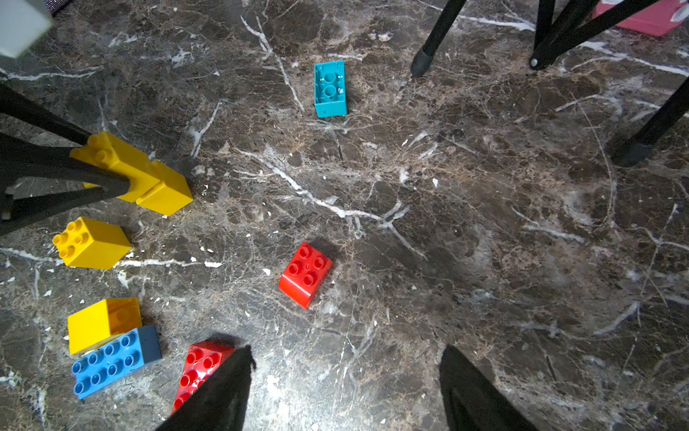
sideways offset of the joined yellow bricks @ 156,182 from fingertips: Left: 16.7 cm
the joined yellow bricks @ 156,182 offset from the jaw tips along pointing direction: 14.5 cm
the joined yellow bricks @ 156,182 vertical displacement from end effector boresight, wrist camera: Up: 2.0 cm
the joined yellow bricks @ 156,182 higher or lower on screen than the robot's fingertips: Higher
